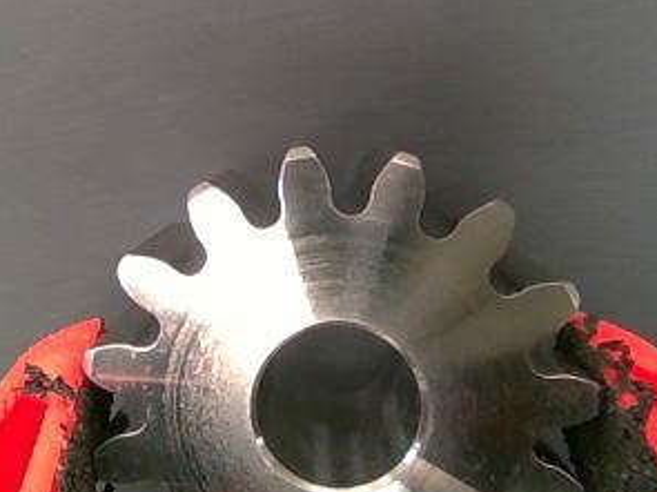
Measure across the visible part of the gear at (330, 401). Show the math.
True span: about 4.2 cm
Edge pixels: (129, 424), (570, 374)
Apparent span = sqrt((570 - 129)^2 + (424 - 374)^2) = 444 px
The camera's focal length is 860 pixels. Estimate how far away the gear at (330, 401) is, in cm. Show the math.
Distance from the camera = focal length * true span / apparent span = 860 * 4.2 / 444 = 8.1 cm
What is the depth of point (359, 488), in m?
0.078
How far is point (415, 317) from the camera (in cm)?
7.9
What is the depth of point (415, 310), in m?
0.079
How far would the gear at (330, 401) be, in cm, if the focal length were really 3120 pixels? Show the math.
Distance from the camera = focal length * true span / apparent span = 3120 * 4.2 / 444 = 29.5 cm
